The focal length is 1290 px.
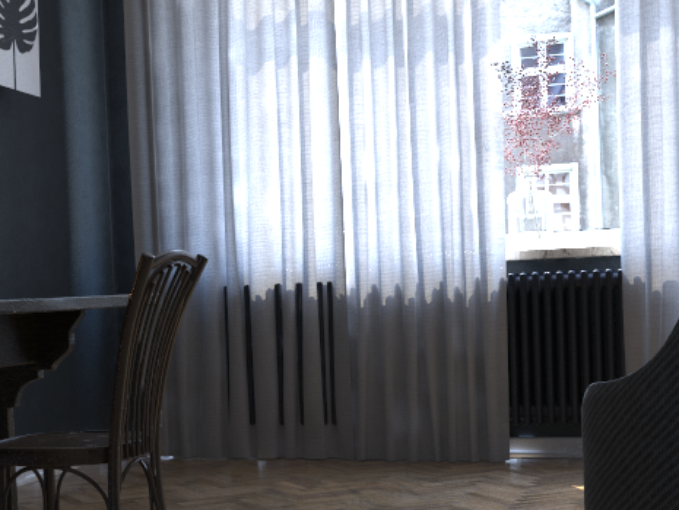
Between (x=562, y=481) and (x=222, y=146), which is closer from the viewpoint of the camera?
(x=562, y=481)

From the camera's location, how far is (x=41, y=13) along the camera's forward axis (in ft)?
17.5

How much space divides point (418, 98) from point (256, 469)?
1610mm

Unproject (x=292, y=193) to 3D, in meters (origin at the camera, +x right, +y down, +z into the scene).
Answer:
(-0.20, -0.26, 5.47)

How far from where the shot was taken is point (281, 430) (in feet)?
18.0

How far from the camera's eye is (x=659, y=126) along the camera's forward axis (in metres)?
5.00

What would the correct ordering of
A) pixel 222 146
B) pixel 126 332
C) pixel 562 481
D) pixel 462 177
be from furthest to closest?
1. pixel 222 146
2. pixel 462 177
3. pixel 562 481
4. pixel 126 332

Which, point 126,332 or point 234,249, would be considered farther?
point 234,249

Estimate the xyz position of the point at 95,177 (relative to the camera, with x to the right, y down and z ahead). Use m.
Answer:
(-1.08, -0.35, 5.74)

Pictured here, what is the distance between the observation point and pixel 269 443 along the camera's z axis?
5442mm

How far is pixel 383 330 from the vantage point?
5.28m

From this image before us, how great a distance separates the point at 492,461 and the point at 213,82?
1.97 metres

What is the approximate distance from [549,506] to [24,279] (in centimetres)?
225

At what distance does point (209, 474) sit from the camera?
199 inches

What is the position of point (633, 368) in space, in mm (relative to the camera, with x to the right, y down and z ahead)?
(1113, 438, 5051)

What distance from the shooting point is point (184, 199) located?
18.3 ft

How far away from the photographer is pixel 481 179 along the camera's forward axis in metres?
5.18

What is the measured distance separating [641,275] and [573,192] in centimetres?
60

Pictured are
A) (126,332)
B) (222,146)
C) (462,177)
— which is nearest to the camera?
(126,332)

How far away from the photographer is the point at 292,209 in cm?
547

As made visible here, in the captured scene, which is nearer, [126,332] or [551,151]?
[126,332]

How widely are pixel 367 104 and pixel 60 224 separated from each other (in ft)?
4.48

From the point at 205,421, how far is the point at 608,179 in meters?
1.95
